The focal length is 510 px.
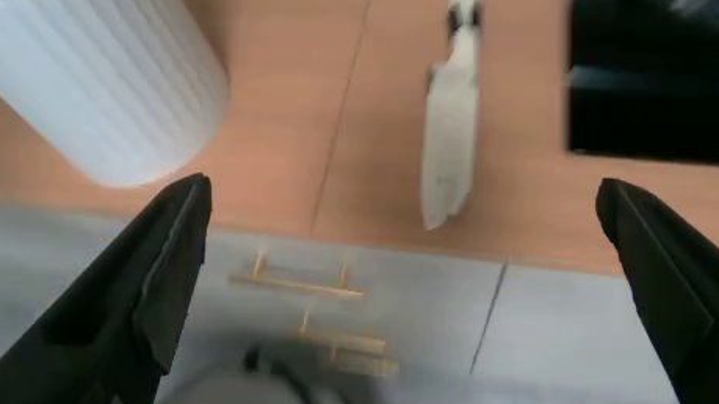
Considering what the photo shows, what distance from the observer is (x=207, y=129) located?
45.3 centimetres

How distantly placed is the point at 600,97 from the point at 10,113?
1.825 feet

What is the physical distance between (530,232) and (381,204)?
119mm

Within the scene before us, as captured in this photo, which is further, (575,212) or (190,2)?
(190,2)

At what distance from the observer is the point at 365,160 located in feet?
1.43

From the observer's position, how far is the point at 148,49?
364 millimetres

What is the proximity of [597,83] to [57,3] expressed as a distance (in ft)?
1.32

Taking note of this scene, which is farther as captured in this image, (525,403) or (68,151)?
(525,403)

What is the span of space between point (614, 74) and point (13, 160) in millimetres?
553

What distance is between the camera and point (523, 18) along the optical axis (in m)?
0.47

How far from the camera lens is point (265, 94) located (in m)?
0.48

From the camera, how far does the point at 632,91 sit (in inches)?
16.74

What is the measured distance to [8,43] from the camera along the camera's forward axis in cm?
30.3

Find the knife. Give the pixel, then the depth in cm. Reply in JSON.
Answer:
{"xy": [451, 127], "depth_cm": 42.2}

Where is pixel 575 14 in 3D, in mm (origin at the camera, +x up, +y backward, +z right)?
(172, -465, 199)

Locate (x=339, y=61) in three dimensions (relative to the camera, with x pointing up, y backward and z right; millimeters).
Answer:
(132, -481, -19)

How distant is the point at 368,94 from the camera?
0.46 m
